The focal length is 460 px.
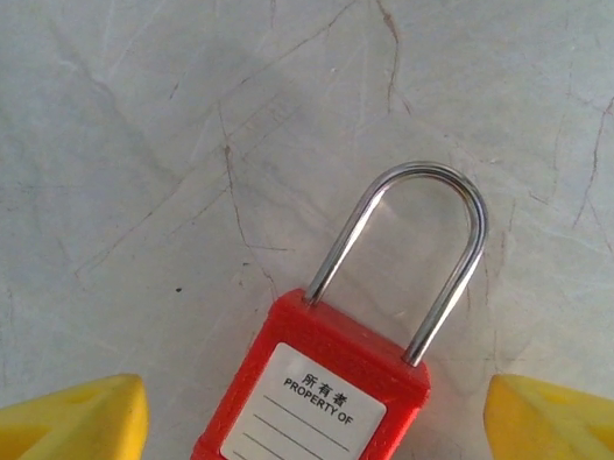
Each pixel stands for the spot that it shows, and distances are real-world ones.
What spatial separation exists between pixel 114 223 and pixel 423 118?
0.295ft

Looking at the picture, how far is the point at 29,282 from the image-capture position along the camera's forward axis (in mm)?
137

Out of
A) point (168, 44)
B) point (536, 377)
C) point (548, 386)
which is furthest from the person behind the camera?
point (168, 44)

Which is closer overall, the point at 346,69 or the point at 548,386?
the point at 548,386

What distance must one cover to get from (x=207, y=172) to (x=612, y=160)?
101mm

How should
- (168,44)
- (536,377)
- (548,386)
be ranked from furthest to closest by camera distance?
1. (168,44)
2. (536,377)
3. (548,386)

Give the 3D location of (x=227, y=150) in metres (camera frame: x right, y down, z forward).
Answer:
(-0.021, -0.022, 0.124)

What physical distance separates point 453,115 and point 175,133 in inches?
2.94

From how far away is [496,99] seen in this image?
110 millimetres

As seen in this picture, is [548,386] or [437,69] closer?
[548,386]

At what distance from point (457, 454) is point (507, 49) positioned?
10.0 cm

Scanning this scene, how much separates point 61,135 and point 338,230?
0.286 feet

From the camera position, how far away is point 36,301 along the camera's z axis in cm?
13.6

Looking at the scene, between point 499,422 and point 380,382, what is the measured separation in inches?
0.94

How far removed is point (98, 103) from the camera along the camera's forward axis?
0.133 meters

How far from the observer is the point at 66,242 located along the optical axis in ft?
0.441

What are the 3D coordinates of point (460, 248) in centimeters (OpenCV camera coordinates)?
(3.8, 0.5, 11.2)

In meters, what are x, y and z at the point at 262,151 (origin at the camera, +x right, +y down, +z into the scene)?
(-0.012, -0.021, 0.123)

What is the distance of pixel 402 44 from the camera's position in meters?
0.115

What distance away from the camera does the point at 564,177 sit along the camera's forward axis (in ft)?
0.352

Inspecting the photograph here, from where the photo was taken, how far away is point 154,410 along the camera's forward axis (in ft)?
0.421

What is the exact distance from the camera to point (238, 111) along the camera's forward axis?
12.4 cm
